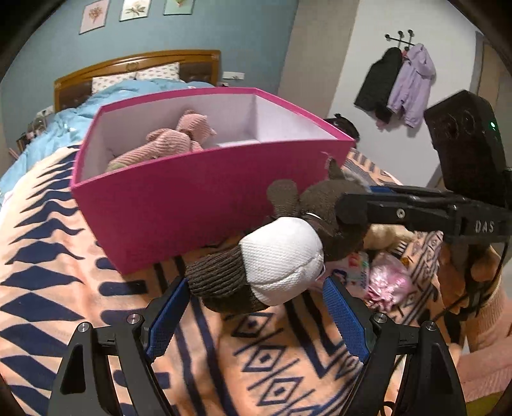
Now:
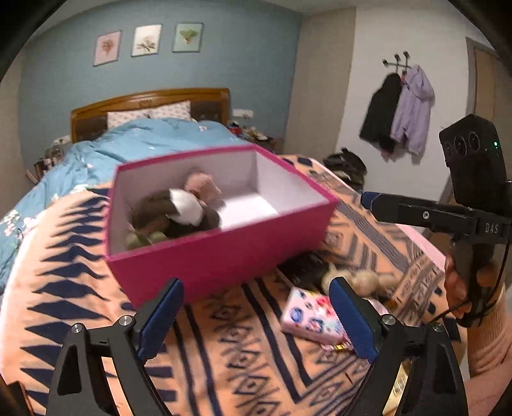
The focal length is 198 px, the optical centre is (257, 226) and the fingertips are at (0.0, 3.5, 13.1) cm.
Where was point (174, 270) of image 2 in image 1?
[160, 205]
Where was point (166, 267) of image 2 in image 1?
[149, 199]
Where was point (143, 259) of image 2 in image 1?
[119, 183]
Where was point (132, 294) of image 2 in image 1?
[107, 245]
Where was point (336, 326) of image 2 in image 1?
[360, 278]
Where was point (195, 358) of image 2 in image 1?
[190, 327]
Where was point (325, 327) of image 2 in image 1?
[349, 280]
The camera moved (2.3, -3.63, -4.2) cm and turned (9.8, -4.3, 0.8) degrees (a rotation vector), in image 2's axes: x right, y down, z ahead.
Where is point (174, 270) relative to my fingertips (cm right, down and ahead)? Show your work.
Match in image 1: (160, 205)
Lens distortion: too large to triangulate
Estimated depth ≈ 17.6 cm
Right of the camera ≈ -8.0 cm
Down from the camera ≈ 4.3 cm
Offset = (right, down, depth) - fingertips = (-8.0, 4.3, 17.6) - (0.0, 3.5, 13.1) = (-8.0, 0.8, 4.5) cm
Would closing now pinch that exact spot? no
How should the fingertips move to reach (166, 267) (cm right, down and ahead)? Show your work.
Match in image 1: (149, 199)
Lens distortion: too large to triangulate
Estimated depth ≈ 16.8 cm
Right of the camera ≈ -8.5 cm
Down from the camera ≈ 3.9 cm
Offset = (right, down, depth) - fingertips = (-8.5, 3.9, 16.8) - (0.0, 3.5, 13.1) = (-8.5, 0.4, 3.7) cm
Would closing now pinch that exact spot? no
